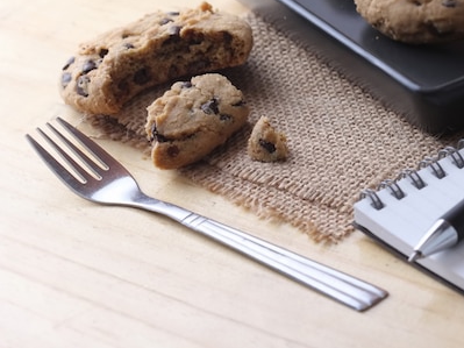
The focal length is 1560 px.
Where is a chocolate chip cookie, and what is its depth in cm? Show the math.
Location: (151, 56)
Opposite edges: (61, 86), (247, 23)
Apparent size = √((247 - 61)² + (86 - 23)²) = 196 px
Physical size ≈ 7.7 cm
Depth = focal length · physical size / apparent size = 1560 · 7.7 / 196 = 61.3 cm
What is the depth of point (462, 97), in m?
0.571
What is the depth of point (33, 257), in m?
0.546
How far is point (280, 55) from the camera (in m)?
0.639
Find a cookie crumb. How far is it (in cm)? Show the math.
Location: (193, 120)
Opposite edges: (151, 150), (237, 89)
Apparent size = √((237 - 151)² + (150 - 89)²) = 105 px
Physical size ≈ 3.9 cm
Depth = focal length · physical size / apparent size = 1560 · 3.9 / 105 = 57.9 cm
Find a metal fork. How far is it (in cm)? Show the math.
Location: (123, 191)
Opposite edges: (26, 135), (375, 303)
Apparent size = √((375 - 26)² + (303 - 135)²) = 387 px
Physical size ≈ 14.0 cm
Depth = focal length · physical size / apparent size = 1560 · 14.0 / 387 = 56.4 cm
